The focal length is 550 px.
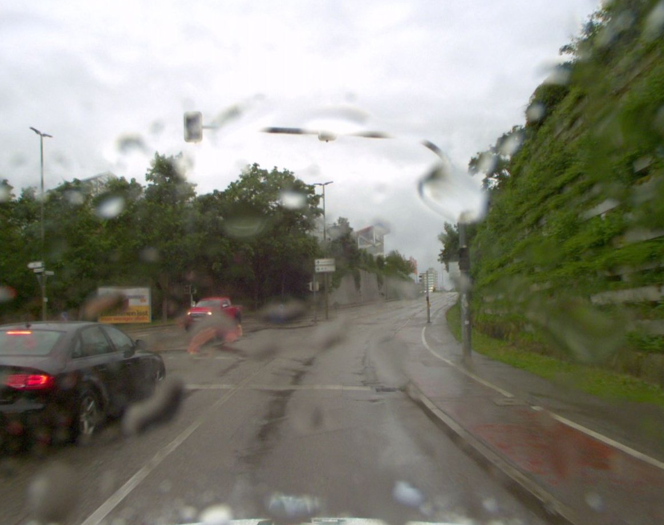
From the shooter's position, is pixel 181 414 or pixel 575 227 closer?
pixel 181 414

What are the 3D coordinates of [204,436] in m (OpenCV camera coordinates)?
(-1.58, 2.09, 6.50)

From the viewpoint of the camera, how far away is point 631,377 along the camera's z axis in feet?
33.0

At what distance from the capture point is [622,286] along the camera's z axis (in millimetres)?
11276

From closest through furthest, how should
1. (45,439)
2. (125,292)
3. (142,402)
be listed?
(45,439)
(142,402)
(125,292)

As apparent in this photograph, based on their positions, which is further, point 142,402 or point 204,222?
point 204,222

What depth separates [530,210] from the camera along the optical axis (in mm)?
19836

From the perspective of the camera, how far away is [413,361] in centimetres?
1432

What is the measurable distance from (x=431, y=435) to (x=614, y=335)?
617 cm

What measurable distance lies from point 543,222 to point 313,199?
3763 cm

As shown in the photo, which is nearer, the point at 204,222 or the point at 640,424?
the point at 640,424

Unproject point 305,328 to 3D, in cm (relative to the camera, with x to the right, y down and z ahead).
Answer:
(-173, 398, 3330)

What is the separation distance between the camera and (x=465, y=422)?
263 inches

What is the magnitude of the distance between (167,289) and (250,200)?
1350cm

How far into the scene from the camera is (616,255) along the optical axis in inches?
450

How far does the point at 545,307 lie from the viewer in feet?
49.5

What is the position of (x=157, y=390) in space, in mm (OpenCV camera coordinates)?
(-2933, 2111, 8896)

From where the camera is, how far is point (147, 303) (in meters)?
40.1

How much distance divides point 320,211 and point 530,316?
3992cm

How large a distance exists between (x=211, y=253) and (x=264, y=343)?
83.9ft

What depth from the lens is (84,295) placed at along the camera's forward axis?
1493 inches

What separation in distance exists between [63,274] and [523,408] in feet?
118

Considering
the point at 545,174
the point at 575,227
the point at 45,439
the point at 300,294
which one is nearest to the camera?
the point at 45,439
